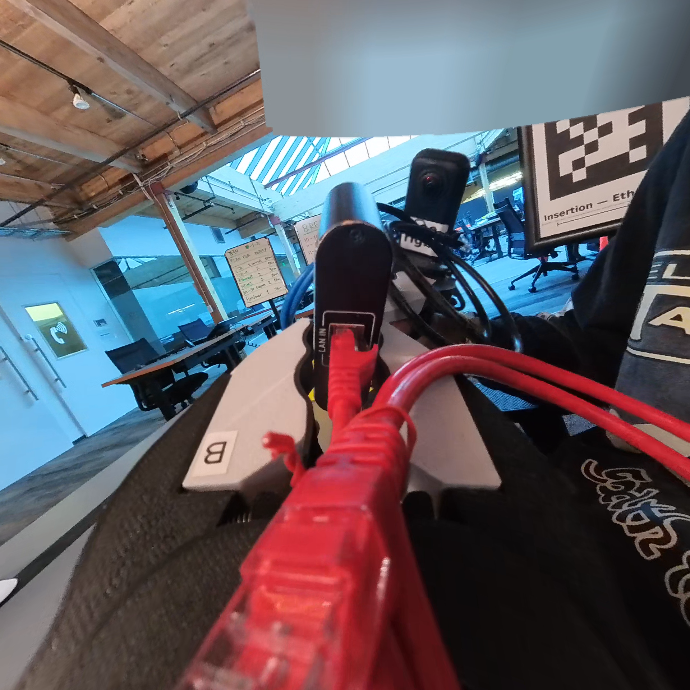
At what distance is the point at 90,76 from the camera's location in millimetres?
2801

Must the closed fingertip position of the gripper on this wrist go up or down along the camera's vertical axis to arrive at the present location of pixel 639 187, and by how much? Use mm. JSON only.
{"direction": "up", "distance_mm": 124}

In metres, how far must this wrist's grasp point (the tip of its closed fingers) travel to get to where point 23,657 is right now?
0.404

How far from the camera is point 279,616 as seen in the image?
0.039 meters

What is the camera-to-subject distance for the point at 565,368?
12.48 inches

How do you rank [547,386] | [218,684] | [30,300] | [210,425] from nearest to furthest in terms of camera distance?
[218,684], [210,425], [547,386], [30,300]

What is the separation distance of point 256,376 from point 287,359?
0.012 m

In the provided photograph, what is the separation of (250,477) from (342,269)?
0.200 feet

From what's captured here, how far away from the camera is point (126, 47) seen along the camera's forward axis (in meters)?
2.644

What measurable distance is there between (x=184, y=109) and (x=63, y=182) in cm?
240.2

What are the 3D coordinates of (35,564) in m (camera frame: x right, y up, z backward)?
(-0.401, -0.284, -0.376)

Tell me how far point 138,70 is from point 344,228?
13.585 feet

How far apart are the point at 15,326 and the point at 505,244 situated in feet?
23.210

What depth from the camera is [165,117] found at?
3.683 metres

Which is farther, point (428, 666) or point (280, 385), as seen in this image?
point (280, 385)

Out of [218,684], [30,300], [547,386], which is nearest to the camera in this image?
[218,684]

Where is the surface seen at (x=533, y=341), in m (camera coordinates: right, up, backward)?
(0.213, 0.004, -0.327)

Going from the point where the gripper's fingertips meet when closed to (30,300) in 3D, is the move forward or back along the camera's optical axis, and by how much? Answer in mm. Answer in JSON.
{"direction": "forward", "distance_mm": 3880}

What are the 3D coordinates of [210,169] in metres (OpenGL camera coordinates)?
(-1.928, 2.504, -4.137)

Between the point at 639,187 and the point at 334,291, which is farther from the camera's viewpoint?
the point at 639,187

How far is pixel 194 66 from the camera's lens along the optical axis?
3.124 meters

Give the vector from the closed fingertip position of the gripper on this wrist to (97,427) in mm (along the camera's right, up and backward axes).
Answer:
(-3699, -1248, -4185)

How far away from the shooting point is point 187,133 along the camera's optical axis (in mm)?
3955

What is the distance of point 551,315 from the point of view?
357mm

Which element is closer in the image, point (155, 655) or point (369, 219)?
point (155, 655)

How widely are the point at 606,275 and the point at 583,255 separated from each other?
3.628m

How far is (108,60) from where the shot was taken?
2425 millimetres
